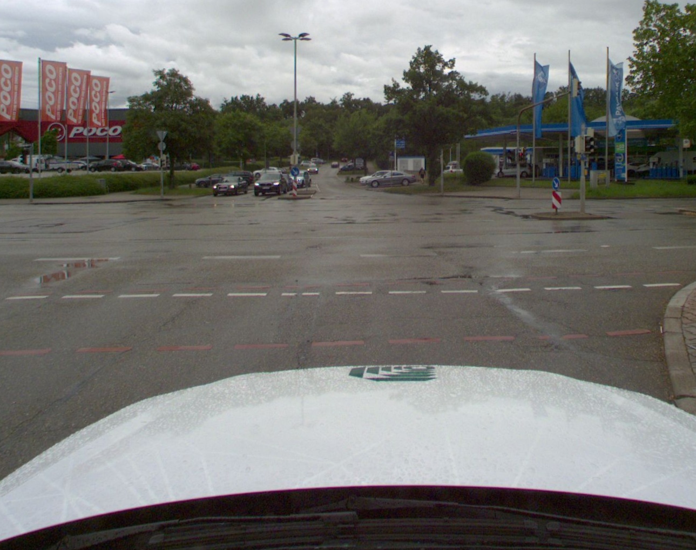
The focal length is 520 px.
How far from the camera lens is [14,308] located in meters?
6.77

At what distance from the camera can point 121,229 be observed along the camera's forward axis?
16.0 metres

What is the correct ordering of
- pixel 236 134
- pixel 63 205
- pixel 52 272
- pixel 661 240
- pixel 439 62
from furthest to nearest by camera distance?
pixel 236 134 → pixel 439 62 → pixel 63 205 → pixel 661 240 → pixel 52 272

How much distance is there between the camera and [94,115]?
4094 cm

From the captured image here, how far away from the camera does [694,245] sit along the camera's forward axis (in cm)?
1043

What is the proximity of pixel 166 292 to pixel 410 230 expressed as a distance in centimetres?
803

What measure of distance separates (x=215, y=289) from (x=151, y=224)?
435 inches

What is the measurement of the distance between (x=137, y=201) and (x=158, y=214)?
1267 cm

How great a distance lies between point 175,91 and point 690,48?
35.7 m

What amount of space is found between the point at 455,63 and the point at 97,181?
93.6 feet

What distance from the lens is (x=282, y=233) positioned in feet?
47.4

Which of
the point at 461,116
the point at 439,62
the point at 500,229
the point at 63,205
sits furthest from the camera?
the point at 439,62

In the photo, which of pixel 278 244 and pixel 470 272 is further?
pixel 278 244

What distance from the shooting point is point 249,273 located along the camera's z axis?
28.4ft

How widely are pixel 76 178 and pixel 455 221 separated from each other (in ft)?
103

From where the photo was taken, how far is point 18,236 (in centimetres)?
1455

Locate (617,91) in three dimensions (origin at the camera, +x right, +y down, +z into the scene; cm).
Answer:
(1965, -1296, 3511)

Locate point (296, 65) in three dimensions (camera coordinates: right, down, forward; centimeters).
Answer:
(-332, -1319, 3199)

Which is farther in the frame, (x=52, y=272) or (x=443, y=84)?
(x=443, y=84)

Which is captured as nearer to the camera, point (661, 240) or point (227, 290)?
point (227, 290)

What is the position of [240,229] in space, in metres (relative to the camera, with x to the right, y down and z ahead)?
(-3.07, -1.32, 15.35)

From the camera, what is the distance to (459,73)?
3771 centimetres

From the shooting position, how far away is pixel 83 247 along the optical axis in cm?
1189
